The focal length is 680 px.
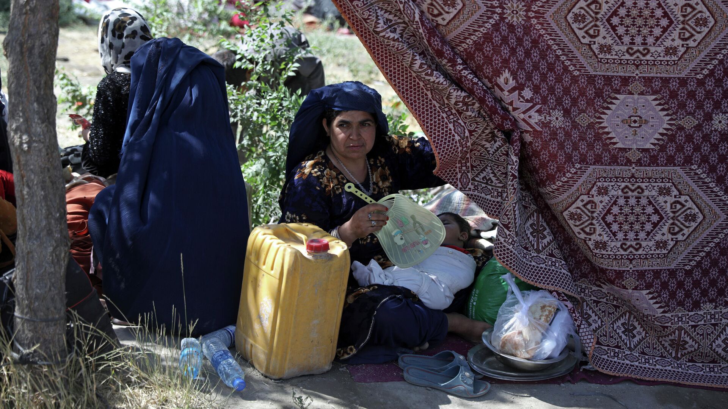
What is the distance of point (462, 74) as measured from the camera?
302 centimetres

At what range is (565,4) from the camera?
10.1 feet

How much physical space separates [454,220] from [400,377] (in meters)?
1.14

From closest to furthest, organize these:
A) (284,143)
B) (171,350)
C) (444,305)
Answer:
(171,350), (444,305), (284,143)

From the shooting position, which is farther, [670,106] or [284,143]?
[284,143]

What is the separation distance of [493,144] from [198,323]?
5.32 feet

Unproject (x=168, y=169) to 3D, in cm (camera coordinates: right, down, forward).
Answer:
(-91, -16, 313)

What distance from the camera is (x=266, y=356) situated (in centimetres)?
288

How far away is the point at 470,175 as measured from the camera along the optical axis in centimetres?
325

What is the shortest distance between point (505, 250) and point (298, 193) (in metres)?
1.02

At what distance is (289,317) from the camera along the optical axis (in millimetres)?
2820

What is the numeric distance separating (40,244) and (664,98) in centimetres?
273

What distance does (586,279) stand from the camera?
3.35m

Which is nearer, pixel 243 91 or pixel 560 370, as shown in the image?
pixel 560 370

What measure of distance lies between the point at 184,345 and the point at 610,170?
2.10 metres

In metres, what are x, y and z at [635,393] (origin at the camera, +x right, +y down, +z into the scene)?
(1.22, 0.85, 3.05)

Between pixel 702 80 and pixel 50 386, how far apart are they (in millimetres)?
3060

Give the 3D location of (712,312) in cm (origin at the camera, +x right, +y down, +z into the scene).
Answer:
(169, 53, 328)

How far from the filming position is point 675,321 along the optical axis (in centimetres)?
325

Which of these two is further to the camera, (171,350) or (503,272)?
(503,272)

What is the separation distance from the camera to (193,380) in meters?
2.75

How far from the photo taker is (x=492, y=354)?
10.7ft

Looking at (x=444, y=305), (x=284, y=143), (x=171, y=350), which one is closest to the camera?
(x=171, y=350)
